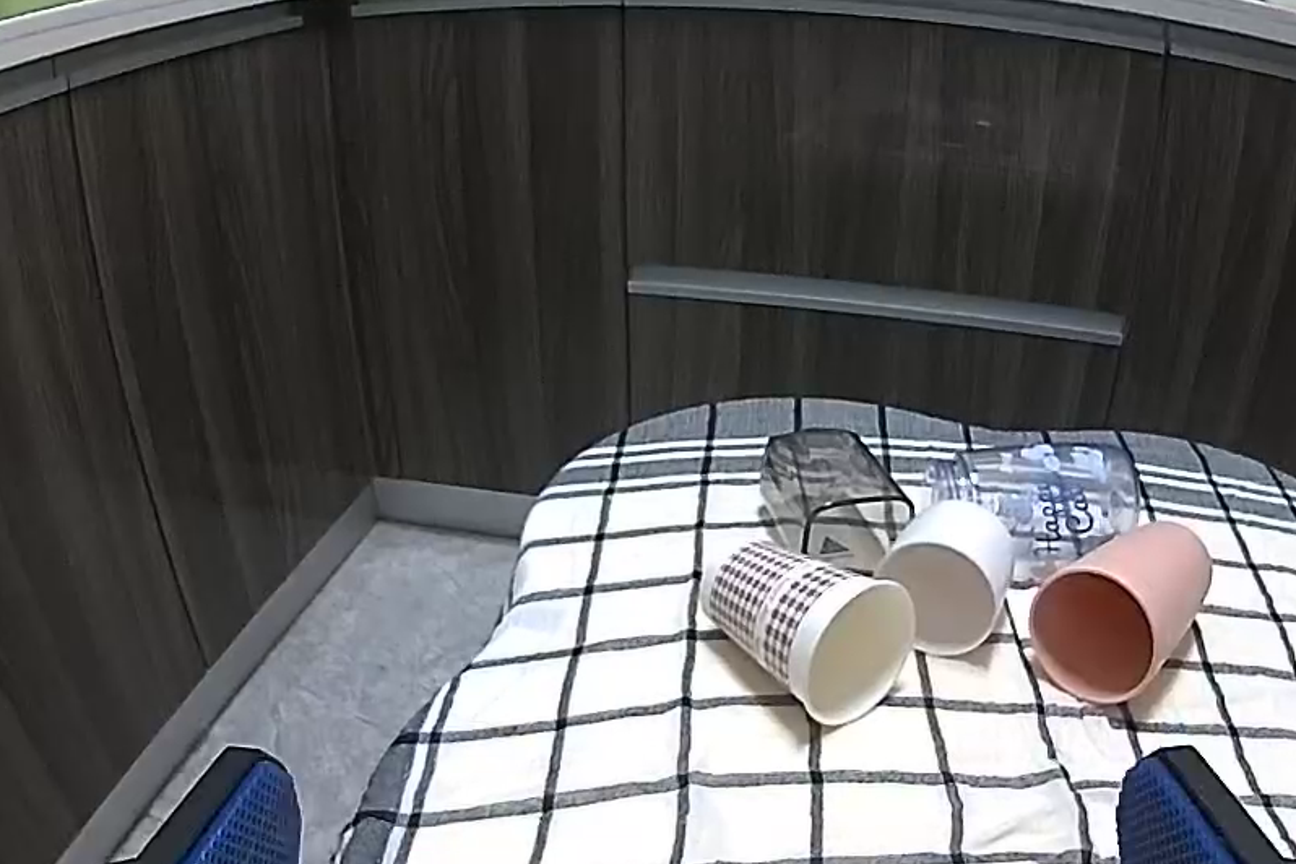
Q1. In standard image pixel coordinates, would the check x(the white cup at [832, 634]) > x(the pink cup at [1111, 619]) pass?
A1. no

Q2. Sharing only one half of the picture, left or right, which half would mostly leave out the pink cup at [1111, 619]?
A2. left

